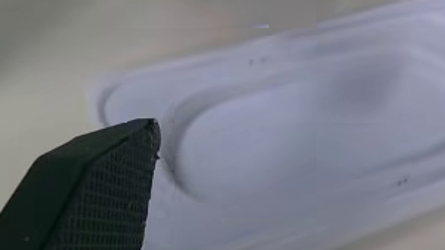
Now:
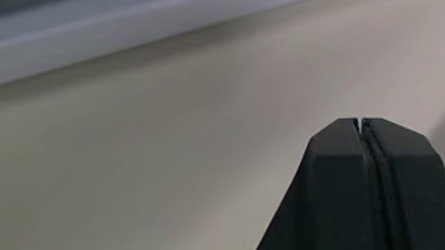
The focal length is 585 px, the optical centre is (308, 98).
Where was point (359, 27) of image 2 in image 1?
out of view
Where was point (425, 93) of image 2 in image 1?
out of view
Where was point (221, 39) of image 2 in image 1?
out of view
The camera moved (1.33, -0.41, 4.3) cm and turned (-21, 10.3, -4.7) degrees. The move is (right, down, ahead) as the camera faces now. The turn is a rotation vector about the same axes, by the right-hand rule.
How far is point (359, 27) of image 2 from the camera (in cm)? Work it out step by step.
Same point in image 1: out of view, so can't triangulate
Estimated depth ≈ 17.5 cm
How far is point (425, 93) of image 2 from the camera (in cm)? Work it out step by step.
Same point in image 1: out of view, so can't triangulate
Estimated depth ≈ 17.2 cm
